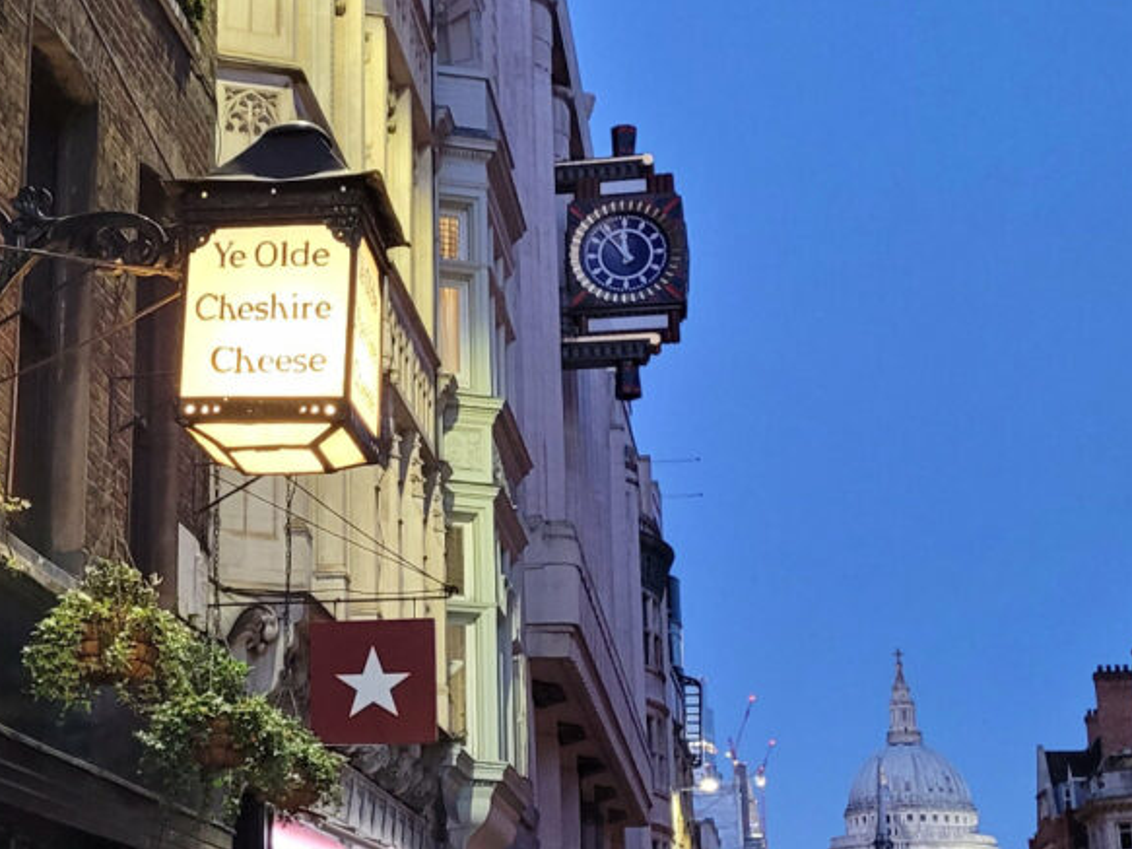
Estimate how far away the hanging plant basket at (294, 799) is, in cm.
1421.9
